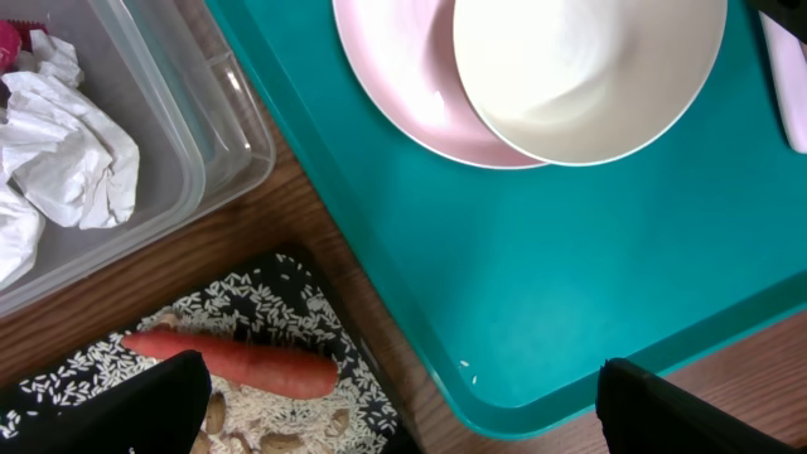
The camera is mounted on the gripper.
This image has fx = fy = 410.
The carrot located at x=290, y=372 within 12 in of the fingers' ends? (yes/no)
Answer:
Yes
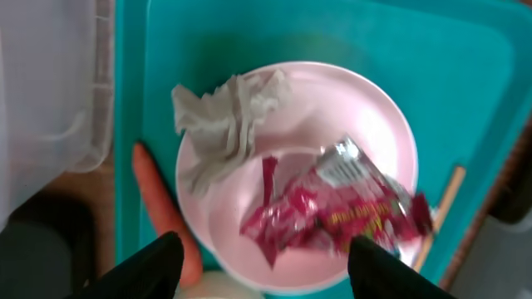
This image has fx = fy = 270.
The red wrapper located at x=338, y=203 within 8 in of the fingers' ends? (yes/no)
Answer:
Yes
